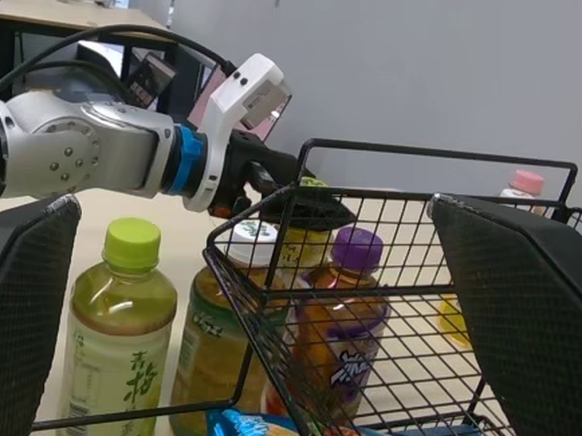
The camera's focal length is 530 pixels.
<question>Moving from the white cap seen at (252, 239) to the green-capped bottle seen at (122, 299), does the horizontal pixel coordinate increase?</question>
<answer>no</answer>
<question>If I crop a thin strip at a time from the left side, which of the green-capped bottle seen at (122, 299) or the purple cap seen at (357, 250) stays in the picture longer?</question>
<answer>the purple cap</answer>
<question>If a person described the white cap seen at (252, 239) as being to the left of the purple cap seen at (357, 250) here, did they get it right?</question>
<answer>yes</answer>
